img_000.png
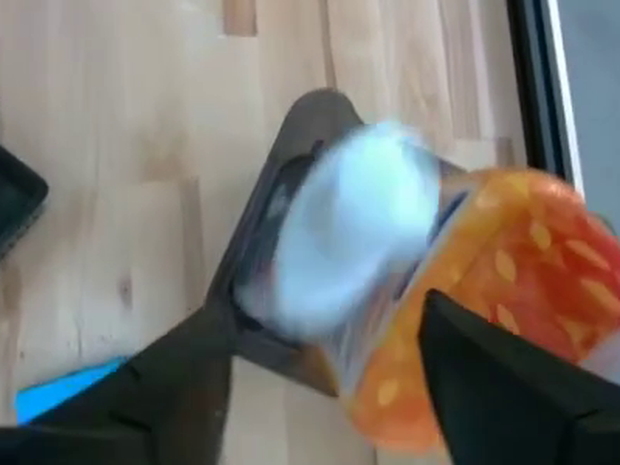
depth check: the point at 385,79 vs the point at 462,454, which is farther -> the point at 385,79
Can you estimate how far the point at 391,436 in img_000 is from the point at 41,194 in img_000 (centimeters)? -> 19.9 centimetres
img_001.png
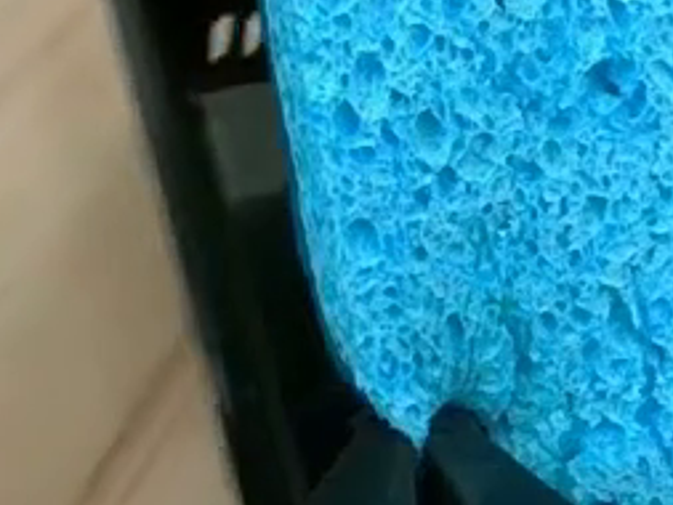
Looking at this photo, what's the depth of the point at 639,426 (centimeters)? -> 10.2 centimetres
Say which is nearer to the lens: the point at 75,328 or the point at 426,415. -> the point at 426,415
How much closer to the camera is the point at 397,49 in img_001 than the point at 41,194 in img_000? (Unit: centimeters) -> 15.0 centimetres
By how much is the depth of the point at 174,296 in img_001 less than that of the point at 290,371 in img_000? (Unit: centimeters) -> 7.4 centimetres
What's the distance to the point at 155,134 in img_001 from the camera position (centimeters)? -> 11.8 centimetres
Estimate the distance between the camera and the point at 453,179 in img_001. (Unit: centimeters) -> 9.8 centimetres
